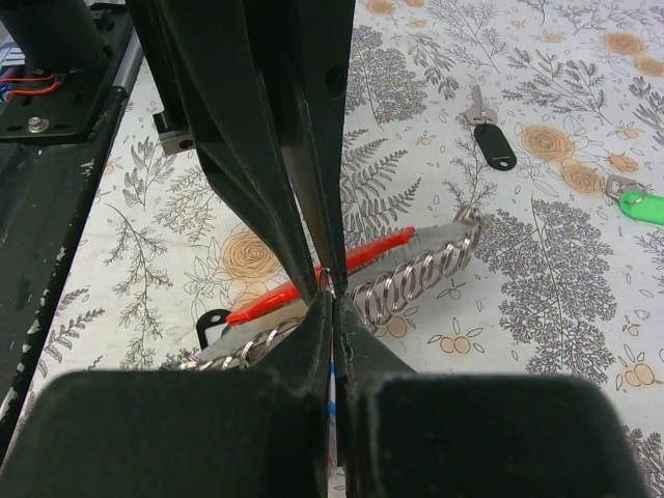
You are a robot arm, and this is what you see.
farther of point 510,103 and point 446,331: point 510,103
which farther point 130,103 vs point 0,332: point 130,103
point 530,483 camera range: 2.9 cm
point 55,65 depth estimate: 33.2 cm
point 641,157 distance from viewpoint: 30.1 cm
